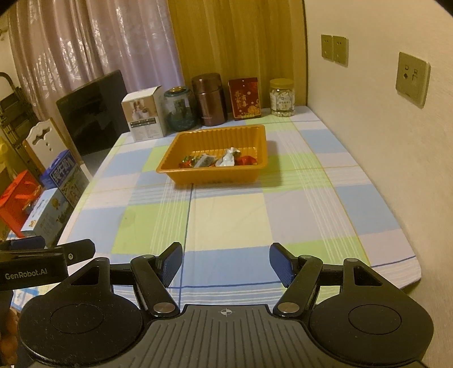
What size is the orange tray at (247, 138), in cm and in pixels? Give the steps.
True span ≈ 27.4 cm
Edge pixels: (161, 160), (267, 152)
Span in the image = √((267 − 161)² + (160 − 152)²) = 106 px
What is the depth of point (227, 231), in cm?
42.6
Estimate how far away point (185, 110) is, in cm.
74.2
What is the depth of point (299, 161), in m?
0.558
